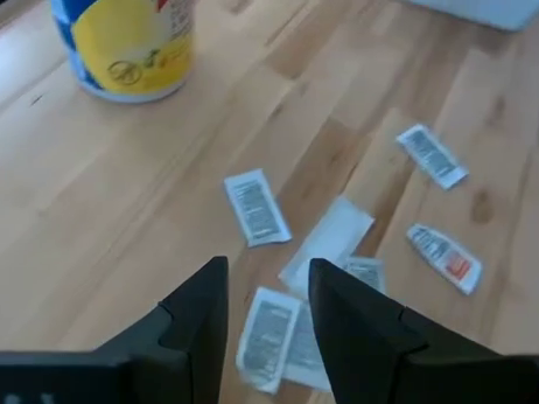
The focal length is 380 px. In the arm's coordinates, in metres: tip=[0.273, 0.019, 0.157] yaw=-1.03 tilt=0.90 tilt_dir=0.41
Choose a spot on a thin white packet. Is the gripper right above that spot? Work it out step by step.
Thin white packet: at (246, 186)
Going straight down, the gripper lands at: (216, 367)
Gap right in the picture ≈ 0.018 m
Gap up in the picture ≈ 0.134 m
Picture right, in the arm's axes = (cos(yaw), sin(yaw)) = (cos(-1.03), sin(-1.03)) = (0.515, -0.857)
Picture up, in the arm's axes = (-sin(yaw), cos(yaw)) = (0.857, 0.515)
Move = gap right * picture right + gap up * picture up = 0.018 * (0.515, -0.857) + 0.134 * (0.857, 0.515) = (0.124, 0.054) m
Goal = tip + move = (0.273, 0.019) + (0.124, 0.054) = (0.397, 0.073) m
Length of the move = sqrt(0.124^2 + 0.054^2) = 0.135 m
Lined up (within 0.02 m)? 0.135 >= 0.02, so no
